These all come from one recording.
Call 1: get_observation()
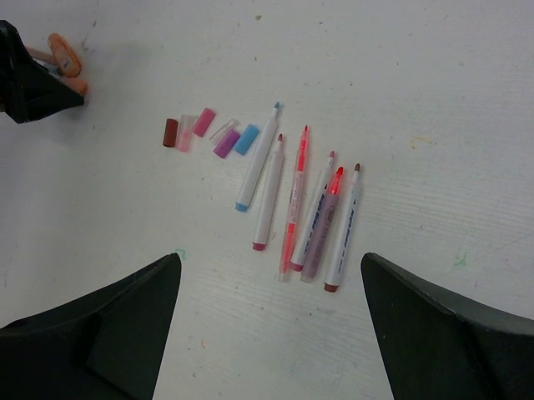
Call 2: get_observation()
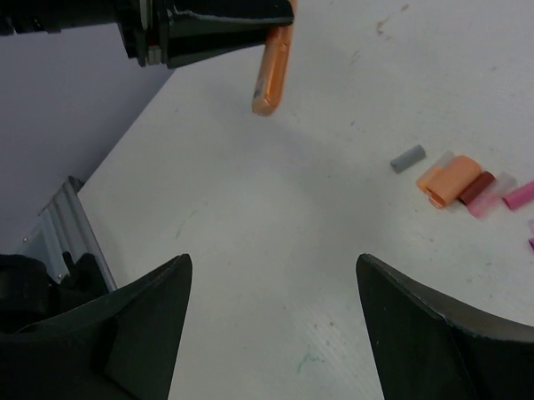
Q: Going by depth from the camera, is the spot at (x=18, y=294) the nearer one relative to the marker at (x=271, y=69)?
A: No.
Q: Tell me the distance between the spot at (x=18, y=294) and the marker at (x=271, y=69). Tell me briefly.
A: Roughly 33.9 centimetres.
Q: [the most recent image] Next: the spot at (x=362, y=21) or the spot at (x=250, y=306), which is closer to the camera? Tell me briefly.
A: It's the spot at (x=250, y=306).
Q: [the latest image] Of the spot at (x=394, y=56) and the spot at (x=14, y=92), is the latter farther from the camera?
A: Yes.
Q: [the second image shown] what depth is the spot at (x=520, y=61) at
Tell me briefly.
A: Depth: 29.9 centimetres.
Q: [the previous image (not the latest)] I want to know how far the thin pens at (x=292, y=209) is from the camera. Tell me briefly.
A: 29.9 centimetres or so.
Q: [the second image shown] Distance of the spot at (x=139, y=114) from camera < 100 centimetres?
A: Yes.
